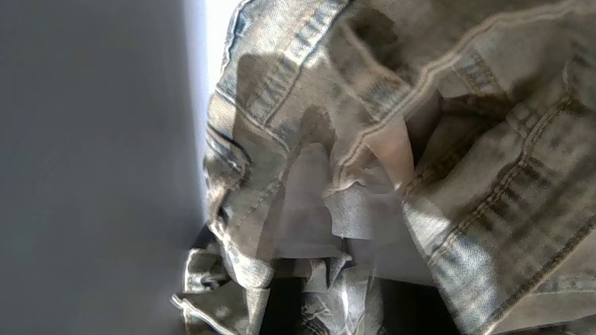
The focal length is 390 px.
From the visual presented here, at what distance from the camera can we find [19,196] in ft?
0.425

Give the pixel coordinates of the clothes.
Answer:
(457, 151)

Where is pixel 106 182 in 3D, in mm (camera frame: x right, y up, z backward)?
(-85, -7, -172)

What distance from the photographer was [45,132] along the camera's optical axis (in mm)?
138

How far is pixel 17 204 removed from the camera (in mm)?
129

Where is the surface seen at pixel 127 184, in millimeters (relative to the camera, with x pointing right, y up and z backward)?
(-82, -8, -186)

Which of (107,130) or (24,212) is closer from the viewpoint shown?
(24,212)

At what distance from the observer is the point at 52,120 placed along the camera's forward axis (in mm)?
141

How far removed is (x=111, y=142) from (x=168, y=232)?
2.79 inches

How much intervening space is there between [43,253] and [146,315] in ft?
0.269

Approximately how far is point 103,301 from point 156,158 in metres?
0.075

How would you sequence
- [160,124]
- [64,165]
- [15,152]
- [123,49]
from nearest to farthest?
[15,152], [64,165], [123,49], [160,124]

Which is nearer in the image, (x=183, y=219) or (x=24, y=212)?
(x=24, y=212)

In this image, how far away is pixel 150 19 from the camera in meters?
0.191

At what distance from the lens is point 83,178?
0.158m

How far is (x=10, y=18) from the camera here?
0.121 m

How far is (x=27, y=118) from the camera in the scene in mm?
131
